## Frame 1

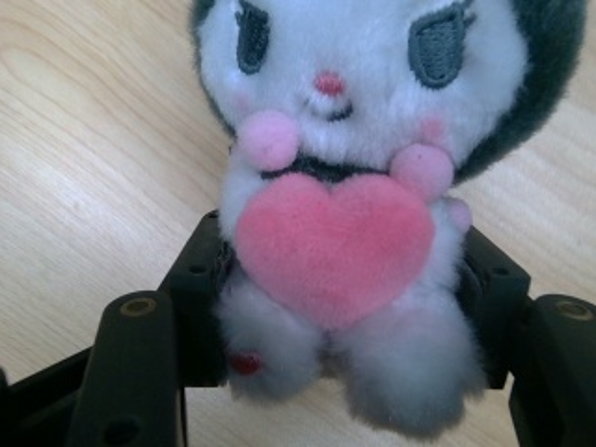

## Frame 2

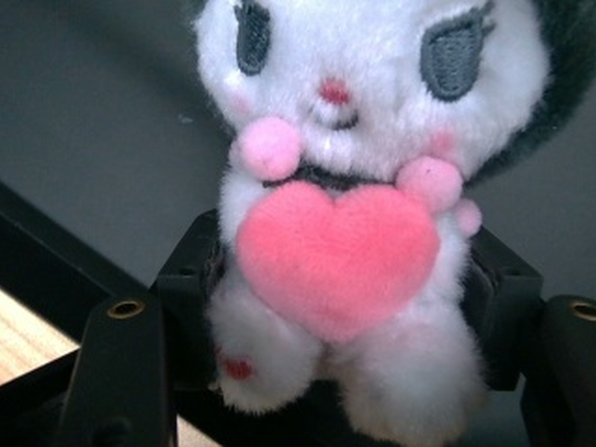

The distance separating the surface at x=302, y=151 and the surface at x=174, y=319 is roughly four centimetres.
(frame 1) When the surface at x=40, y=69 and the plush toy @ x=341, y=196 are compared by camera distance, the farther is the surface at x=40, y=69.
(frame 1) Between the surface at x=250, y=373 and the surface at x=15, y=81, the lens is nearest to the surface at x=250, y=373.
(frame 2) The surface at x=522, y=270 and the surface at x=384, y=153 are three centimetres apart.
